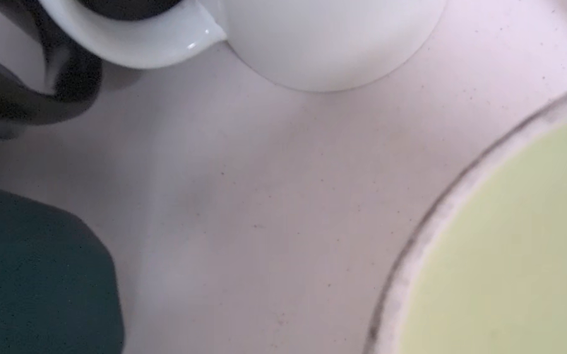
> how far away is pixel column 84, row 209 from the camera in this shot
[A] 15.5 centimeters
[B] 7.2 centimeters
A
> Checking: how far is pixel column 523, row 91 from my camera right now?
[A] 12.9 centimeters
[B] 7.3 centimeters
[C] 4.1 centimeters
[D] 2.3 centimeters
A
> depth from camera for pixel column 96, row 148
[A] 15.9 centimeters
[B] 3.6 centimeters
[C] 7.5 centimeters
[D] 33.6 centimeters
A
